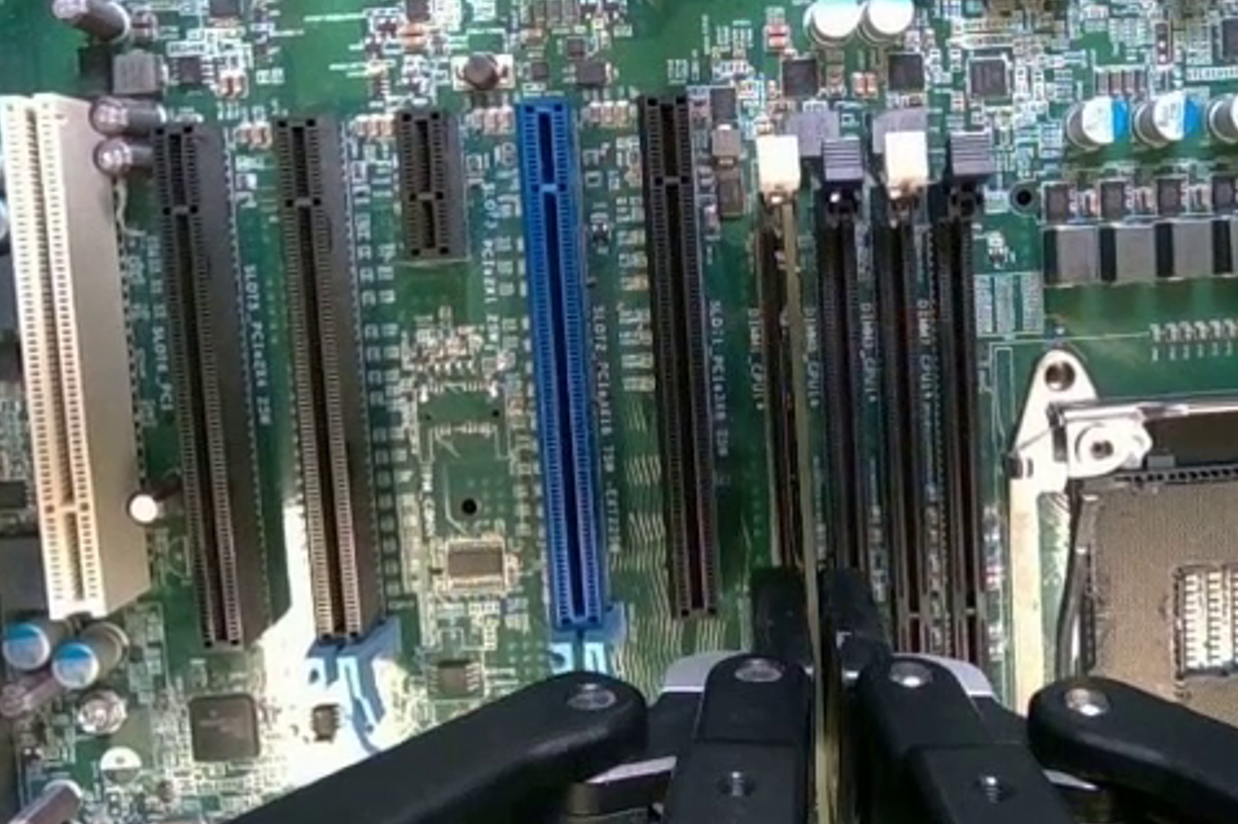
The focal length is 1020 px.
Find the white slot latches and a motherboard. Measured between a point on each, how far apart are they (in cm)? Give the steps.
White slot latches: pixel (778, 167), depth ~ 16.3 cm
Motherboard: pixel (472, 465), depth ~ 18.3 cm
Gap in the image plane ~ 7.4 cm
Depth gap = 18.3 - 16.3 = 2.0 cm
Total distance = sqrt(gap in the image plane**2 + depth gap**2) = sqrt(7.4**2 + 2.0**2) = 7.7 cm
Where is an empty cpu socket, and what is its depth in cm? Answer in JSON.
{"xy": [1228, 597], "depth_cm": 18.6}
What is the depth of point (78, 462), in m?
0.165
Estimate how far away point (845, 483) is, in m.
0.182
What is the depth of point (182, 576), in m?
0.182
